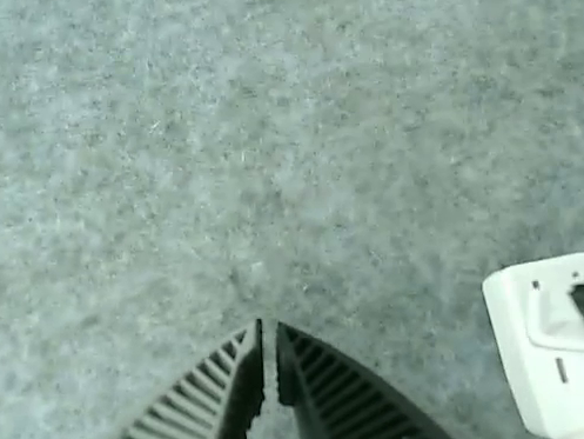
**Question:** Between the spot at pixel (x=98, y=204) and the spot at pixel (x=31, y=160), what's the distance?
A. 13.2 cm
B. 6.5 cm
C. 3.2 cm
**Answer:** C. 3.2 cm

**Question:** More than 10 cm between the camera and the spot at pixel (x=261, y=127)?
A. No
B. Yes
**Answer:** B. Yes

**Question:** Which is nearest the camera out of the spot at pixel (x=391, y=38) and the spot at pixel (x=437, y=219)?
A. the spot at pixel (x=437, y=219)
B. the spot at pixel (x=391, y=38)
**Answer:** A. the spot at pixel (x=437, y=219)

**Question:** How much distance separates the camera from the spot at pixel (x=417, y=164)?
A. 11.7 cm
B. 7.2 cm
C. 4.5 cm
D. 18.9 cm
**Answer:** D. 18.9 cm

